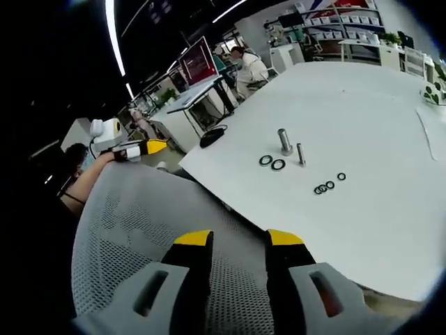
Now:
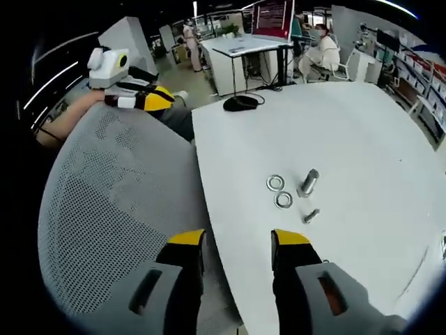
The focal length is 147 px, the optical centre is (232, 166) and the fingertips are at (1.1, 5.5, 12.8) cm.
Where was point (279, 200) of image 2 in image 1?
[275, 167]
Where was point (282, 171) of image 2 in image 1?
[266, 151]
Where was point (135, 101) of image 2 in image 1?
[140, 149]
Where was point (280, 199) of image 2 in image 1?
[275, 166]
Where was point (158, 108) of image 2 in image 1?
[160, 149]
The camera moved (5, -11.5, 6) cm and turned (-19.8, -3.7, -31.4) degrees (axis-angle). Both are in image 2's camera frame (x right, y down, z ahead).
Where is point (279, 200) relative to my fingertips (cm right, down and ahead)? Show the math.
In image 1: (275, 167)
Lens distortion: small
Without the rotation = (275, 167) rotated by (19.8, 3.7, 31.4) degrees = (293, 143)
Disparity in y = 143 - 200 = -57 px
Pixels from centre = 143 - 166 = -23 px
Depth = (focal length * move down - pixels from centre * move ahead) / disparity = (147 * (-11.5) - (-23) * 6) / (-57) = (-1690.5 - (-138)) / (-57) = -1552.5 / (-57) = 27.2 cm
Right of the camera: about 9.2 cm
Down from the camera: about 6.7 cm
From the fingertips = (right, down, depth) - fingertips = (9.2, 6.7, 27.2) - (1.1, 5.5, 12.8) = (8.1, 1.2, 14.4) cm
Between the fingers? no
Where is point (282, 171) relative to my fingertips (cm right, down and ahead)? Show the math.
In image 1: (266, 151)
Lens distortion: small
Without the rotation = (266, 151) rotated by (19.8, 3.7, 31.4) degrees = (296, 123)
Disparity in y = 123 - 171 = -48 px
Pixels from centre = 123 - 166 = -43 px
Depth = (focal length * move down - pixels from centre * move ahead) / disparity = (147 * (-11.5) - (-43) * 6) / (-48) = (-1690.5 - (-258)) / (-48) = -1432.5 / (-48) = 29.8 cm
Right of the camera: about 10.6 cm
Down from the camera: about 1.0 cm
From the fingertips = (right, down, depth) - fingertips = (10.6, 1.0, 29.8) - (1.1, 5.5, 12.8) = (9.5, -4.5, 17.0) cm
Between the fingers? no
